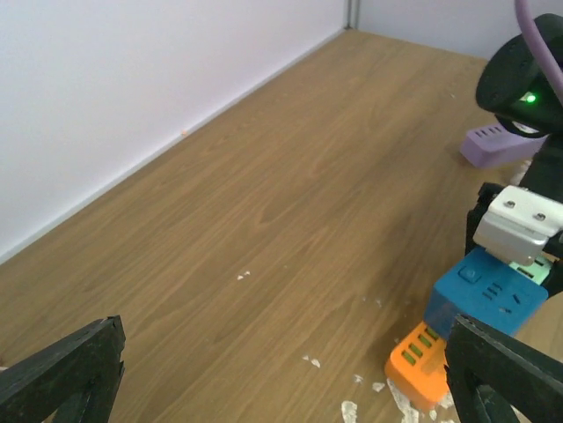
the spot at pixel column 176, row 45 z-depth: 0.515m
viewer distance to the spot at pixel column 378, row 293: 0.364m
distance from camera to the spot at pixel column 50, row 369: 0.067m
the spot at pixel column 255, row 90 z distance from camera: 0.670m
nearest to cam (the spot at pixel column 249, row 260|the spot at pixel column 478, row 337): the spot at pixel column 478, row 337
